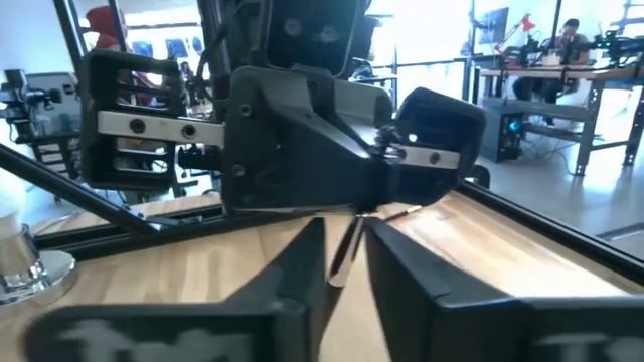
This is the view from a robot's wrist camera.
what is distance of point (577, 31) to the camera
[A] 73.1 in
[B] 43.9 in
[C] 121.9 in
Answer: C
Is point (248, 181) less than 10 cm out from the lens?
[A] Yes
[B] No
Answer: B
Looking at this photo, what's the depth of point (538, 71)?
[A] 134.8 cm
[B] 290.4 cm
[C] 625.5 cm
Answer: B
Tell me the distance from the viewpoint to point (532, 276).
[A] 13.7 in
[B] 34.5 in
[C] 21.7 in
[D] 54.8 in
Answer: A
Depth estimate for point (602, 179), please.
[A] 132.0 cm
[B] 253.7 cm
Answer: B
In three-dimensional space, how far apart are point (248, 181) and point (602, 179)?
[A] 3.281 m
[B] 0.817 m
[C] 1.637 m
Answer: A
